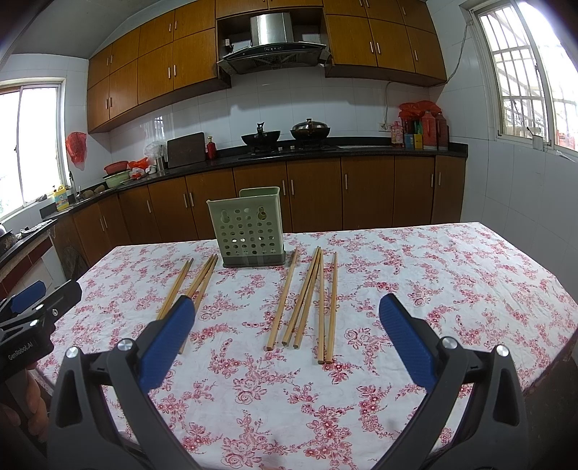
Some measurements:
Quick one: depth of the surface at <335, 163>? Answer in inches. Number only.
57.2

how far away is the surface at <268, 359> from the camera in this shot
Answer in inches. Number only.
9.3

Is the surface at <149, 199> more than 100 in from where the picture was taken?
no

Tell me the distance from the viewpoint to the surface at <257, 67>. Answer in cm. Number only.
153.0

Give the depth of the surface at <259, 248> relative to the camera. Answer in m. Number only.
0.425

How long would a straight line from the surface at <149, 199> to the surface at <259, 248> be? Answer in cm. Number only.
160.7

